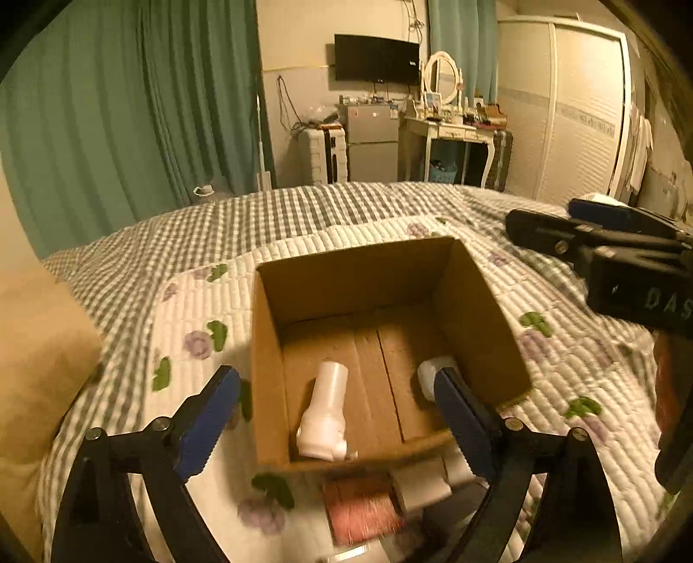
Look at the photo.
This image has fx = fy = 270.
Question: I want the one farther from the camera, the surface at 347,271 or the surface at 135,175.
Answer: The surface at 135,175

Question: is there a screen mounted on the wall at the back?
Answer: yes, a black one

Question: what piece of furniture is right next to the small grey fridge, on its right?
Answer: a white dressing table

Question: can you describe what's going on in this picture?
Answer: a black gripper with dark blue fingertips is reaching toward an open cardboard box with a couple of white items in it, set on a bed with a quilted floral cover. more small items lie on the bed in front of the box, and part of another black device shows on the right. behind the bed there are green curtains, a small fridge, a wall-mounted screen, a white dressing table and a wardrobe with sliding doors.

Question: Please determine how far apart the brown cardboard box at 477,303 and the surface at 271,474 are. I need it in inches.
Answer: 10.8 inches

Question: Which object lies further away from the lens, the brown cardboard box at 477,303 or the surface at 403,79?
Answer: The surface at 403,79

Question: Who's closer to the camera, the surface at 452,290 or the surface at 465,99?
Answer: The surface at 452,290

